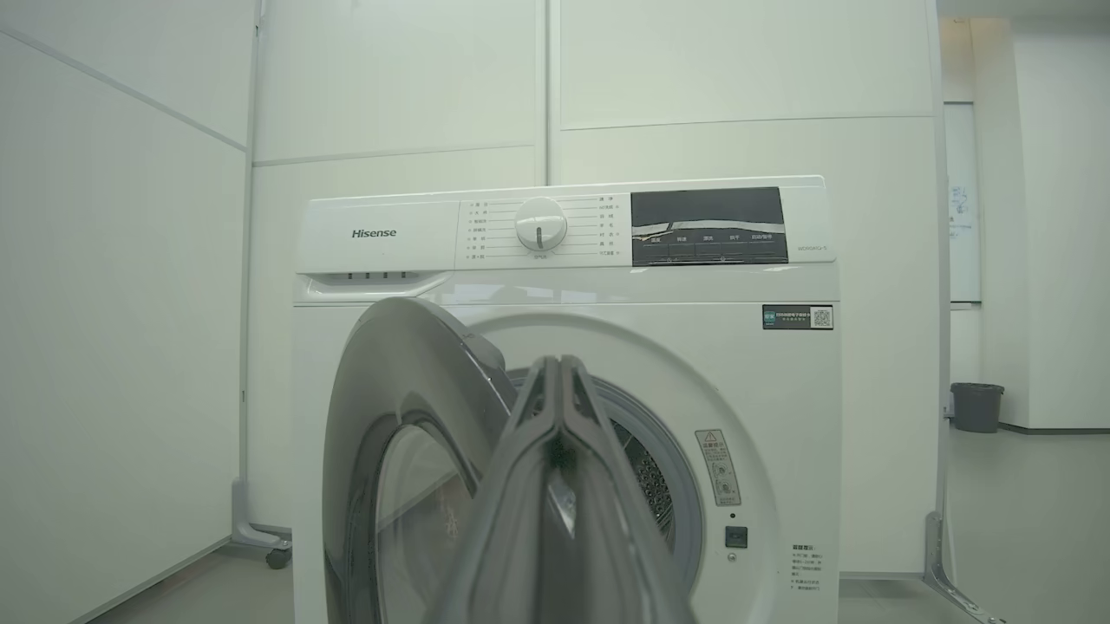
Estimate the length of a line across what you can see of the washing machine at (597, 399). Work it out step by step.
Physical size ~ 56.1 cm
Endpoints: (292, 399), (840, 399)
Size in pixels = 840 - 292 = 548 px
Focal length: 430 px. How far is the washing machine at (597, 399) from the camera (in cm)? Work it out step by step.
Distance = focal length * physical size / size in pixels = 430 * 56.1 / 548 = 44.0 cm
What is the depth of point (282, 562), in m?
1.12
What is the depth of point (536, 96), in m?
1.07
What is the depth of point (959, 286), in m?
2.58
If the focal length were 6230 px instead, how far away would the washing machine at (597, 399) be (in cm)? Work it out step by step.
Distance = focal length * physical size / size in pixels = 6230 * 56.1 / 548 = 637.8 cm
